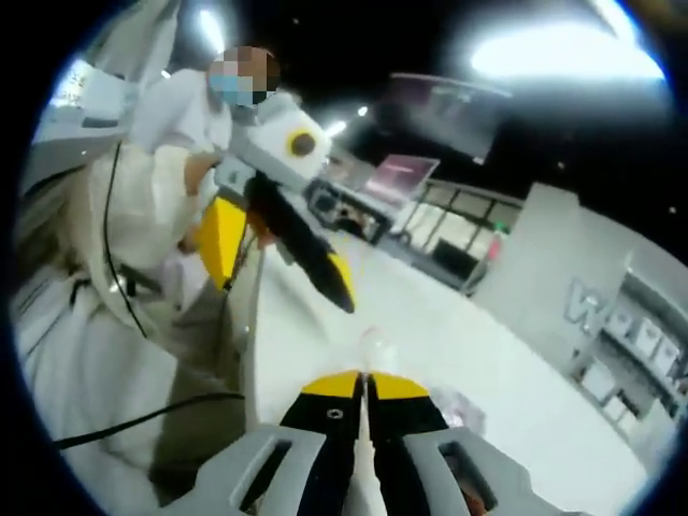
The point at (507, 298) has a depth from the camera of 231 centimetres.
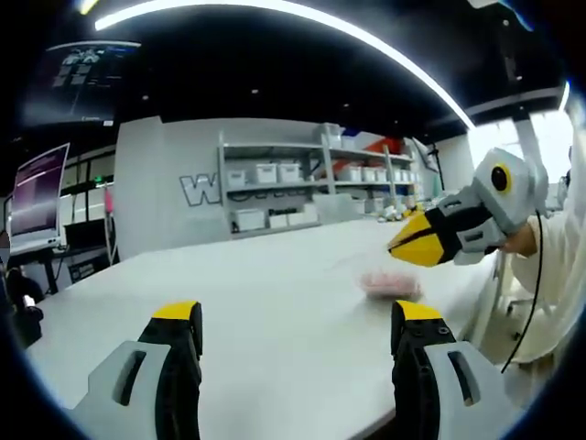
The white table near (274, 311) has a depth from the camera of 23 centimetres.
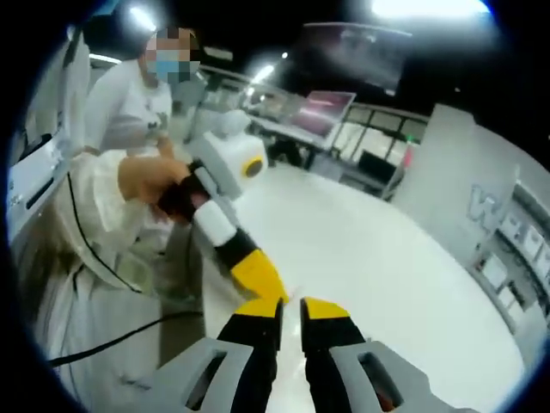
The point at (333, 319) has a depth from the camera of 8 centimetres.
